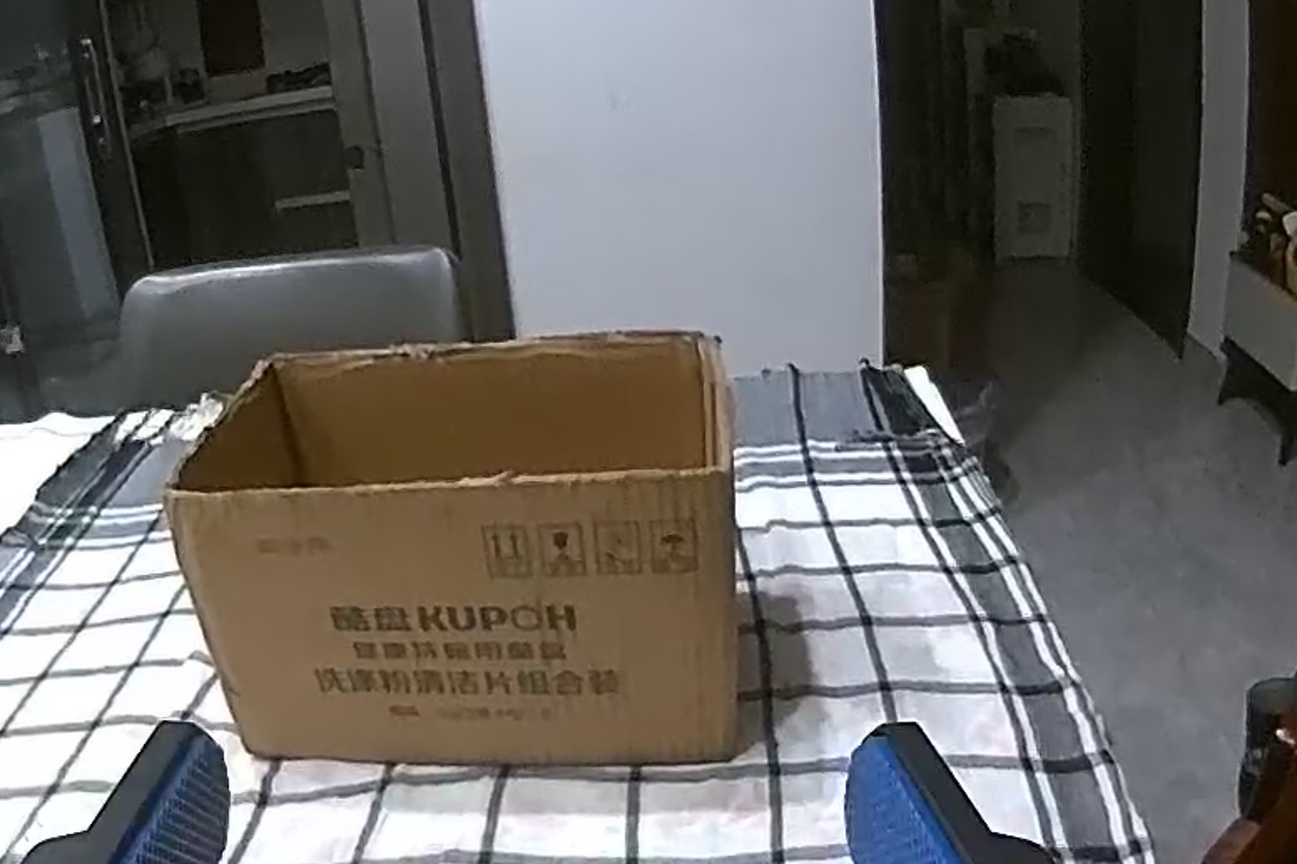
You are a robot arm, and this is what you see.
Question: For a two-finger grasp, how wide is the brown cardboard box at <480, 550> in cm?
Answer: 22.7 centimeters

